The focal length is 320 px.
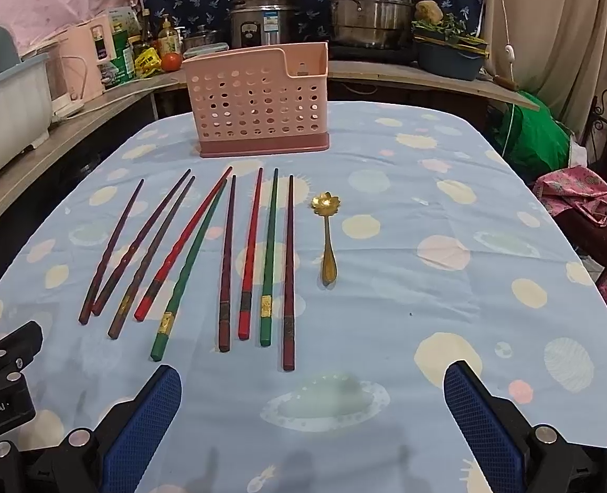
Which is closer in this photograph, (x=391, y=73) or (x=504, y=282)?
(x=504, y=282)

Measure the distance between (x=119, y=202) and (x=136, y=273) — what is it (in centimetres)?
16.0

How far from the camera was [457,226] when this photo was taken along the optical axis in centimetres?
29.2

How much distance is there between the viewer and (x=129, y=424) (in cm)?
7.0

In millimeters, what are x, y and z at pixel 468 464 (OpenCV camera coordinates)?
(93, 121, 135)

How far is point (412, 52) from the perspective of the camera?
89.1 cm

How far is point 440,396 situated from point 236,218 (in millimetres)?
243

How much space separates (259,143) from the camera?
0.426m

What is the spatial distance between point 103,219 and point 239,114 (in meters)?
0.218

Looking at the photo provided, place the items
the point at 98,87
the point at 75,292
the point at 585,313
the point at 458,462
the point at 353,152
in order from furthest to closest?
the point at 98,87
the point at 353,152
the point at 75,292
the point at 585,313
the point at 458,462

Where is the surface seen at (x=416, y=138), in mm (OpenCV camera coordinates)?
(171, -170, 462)

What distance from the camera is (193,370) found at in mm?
195

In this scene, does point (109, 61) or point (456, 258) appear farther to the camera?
point (109, 61)

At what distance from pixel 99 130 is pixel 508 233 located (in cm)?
87.8

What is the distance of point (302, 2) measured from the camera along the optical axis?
1.067 metres

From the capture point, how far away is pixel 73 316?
0.233 metres

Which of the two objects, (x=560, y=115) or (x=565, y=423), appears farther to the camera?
(x=560, y=115)

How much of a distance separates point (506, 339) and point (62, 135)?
722mm

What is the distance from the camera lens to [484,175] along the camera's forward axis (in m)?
0.375

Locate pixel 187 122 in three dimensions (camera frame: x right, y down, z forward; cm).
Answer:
(-22.9, -24.8, 58.5)

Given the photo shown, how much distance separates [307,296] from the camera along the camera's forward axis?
24.0 centimetres

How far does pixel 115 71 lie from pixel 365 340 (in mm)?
1067

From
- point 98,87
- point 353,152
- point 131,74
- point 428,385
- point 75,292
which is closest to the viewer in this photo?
point 428,385
